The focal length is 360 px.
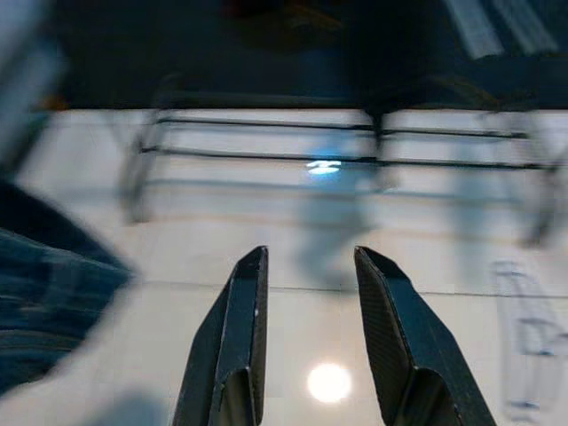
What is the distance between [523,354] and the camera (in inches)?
26.84

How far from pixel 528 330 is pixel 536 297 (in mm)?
80

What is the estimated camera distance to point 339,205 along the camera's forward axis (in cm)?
89.2

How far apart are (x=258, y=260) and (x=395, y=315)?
37 millimetres

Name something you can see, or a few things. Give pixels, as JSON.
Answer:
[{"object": "hanger", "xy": [528, 347]}]

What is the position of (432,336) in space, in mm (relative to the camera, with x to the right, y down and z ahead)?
(31, 26, 74)

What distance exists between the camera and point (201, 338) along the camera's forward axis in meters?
0.076

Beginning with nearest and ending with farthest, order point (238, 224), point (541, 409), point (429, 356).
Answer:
point (429, 356)
point (541, 409)
point (238, 224)

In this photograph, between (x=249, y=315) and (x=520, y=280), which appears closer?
(x=249, y=315)

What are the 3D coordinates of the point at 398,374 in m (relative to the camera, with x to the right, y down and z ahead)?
(0.024, 0.034, 0.074)

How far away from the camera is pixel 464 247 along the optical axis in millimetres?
821

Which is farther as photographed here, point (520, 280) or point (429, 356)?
point (520, 280)

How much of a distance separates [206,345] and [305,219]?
0.802 metres

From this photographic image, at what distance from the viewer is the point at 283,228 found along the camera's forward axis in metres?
0.862

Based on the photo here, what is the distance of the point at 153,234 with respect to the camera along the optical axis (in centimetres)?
86.5

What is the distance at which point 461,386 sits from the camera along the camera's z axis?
2.62 inches

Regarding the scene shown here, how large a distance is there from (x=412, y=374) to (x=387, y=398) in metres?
0.015

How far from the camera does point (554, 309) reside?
2.405 ft
